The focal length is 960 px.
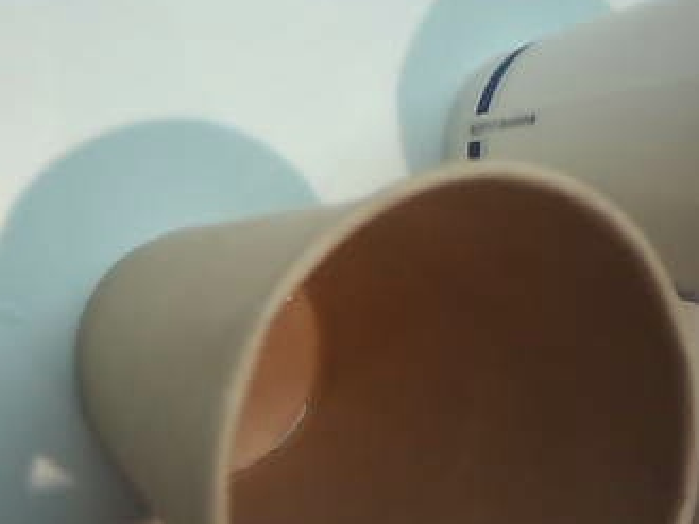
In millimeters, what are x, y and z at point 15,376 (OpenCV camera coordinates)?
(-63, 22, 180)

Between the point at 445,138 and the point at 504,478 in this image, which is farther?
the point at 445,138

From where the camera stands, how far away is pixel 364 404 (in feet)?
0.655

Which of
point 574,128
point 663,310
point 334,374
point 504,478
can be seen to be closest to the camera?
point 663,310

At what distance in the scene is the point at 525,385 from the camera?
16.5 centimetres

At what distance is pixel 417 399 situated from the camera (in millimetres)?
187

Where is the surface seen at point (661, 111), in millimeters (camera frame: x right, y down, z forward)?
(51, -25, 164)

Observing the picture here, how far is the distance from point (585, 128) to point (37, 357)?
0.112 meters

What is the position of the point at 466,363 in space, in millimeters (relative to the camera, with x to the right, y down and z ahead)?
(21, 19, 176)

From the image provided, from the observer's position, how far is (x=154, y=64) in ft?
0.621

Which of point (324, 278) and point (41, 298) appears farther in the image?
point (324, 278)

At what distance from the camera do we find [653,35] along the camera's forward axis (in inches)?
6.77

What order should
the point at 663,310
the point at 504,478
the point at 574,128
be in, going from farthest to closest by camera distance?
the point at 574,128
the point at 504,478
the point at 663,310

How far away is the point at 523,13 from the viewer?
0.237 meters

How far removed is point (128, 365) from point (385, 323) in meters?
0.064

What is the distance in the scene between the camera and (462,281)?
0.169 m

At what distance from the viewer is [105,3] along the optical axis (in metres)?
0.184

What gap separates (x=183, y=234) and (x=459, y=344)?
2.15 inches

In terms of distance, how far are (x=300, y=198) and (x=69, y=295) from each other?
54 mm

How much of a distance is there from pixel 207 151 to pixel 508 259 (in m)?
0.073

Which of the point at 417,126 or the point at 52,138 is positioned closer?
the point at 52,138

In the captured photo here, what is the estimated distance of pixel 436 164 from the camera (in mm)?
227
